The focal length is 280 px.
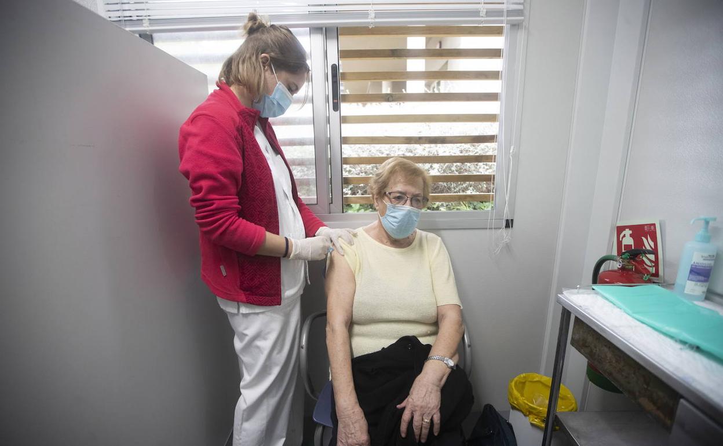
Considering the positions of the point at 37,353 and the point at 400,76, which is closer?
the point at 37,353

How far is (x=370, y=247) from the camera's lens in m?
1.18

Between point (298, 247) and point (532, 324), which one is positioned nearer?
point (298, 247)

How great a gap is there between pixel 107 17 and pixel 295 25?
85 cm

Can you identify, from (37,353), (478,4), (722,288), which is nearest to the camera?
(37,353)

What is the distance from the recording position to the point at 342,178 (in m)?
1.46

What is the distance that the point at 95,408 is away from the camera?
720mm

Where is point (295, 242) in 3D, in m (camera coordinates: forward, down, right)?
(0.96, 0.07, -0.22)

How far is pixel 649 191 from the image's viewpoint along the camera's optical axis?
3.60ft

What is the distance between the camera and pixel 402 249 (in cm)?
119

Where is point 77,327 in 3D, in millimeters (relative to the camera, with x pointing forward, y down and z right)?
(679, 251, -682)

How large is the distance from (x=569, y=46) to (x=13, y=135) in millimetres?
1897

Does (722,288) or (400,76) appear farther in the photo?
(400,76)

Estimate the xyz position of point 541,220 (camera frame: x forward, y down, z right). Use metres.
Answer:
(1.45, -0.01, 0.92)

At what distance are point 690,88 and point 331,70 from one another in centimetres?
134

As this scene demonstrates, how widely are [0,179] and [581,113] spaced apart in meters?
1.93

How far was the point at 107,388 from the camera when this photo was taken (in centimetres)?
75

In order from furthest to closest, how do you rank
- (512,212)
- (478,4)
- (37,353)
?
(512,212) > (478,4) > (37,353)

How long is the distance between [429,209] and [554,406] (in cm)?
92

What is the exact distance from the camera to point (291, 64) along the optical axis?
96 centimetres

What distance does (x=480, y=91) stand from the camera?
138 centimetres

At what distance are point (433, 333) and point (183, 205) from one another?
1.10 meters

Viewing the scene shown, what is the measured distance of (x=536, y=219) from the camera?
1.44m
